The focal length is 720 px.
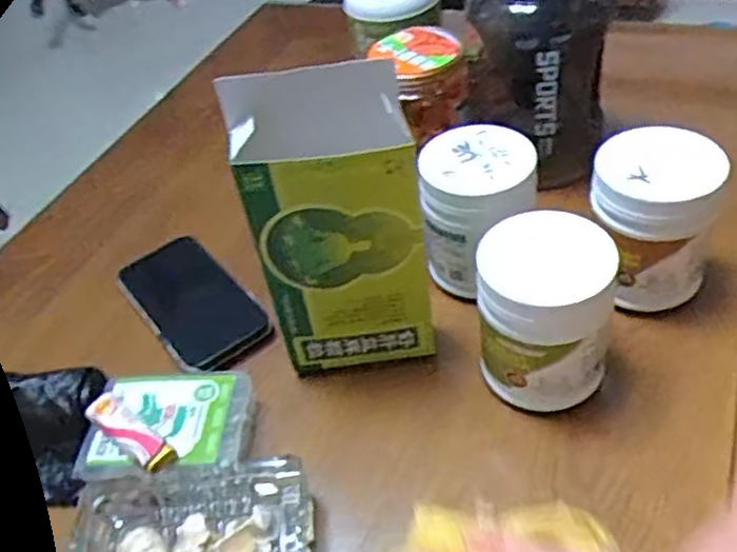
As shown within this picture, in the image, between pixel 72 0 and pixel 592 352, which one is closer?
pixel 592 352

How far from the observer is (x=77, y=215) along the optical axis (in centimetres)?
76.6

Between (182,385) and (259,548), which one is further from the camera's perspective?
(182,385)

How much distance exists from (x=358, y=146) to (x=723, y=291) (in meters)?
0.313

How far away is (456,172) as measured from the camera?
546mm

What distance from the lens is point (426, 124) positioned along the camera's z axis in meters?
0.715

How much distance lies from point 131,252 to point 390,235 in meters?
0.404

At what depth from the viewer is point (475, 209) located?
0.530 m

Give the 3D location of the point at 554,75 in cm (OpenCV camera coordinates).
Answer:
(15.8, -17.1, 61.0)

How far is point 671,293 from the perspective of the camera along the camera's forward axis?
0.558 metres

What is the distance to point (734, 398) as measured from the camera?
50.6cm

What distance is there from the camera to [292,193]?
441 millimetres

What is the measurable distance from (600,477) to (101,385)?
36.8cm

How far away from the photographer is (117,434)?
1.623 feet

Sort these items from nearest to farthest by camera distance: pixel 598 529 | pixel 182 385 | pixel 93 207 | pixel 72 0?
1. pixel 598 529
2. pixel 182 385
3. pixel 93 207
4. pixel 72 0

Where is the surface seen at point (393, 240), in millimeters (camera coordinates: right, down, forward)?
(16, -23, 471)

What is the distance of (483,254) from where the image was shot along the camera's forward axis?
1.559 ft

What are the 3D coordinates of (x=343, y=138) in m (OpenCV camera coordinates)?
(-0.019, -0.105, 0.548)

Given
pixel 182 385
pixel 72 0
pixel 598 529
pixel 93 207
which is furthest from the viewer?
pixel 72 0

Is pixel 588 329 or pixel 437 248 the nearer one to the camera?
pixel 588 329

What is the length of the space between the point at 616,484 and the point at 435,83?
1.309 feet

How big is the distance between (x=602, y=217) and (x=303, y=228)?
232mm

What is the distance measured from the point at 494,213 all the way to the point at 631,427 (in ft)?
0.587
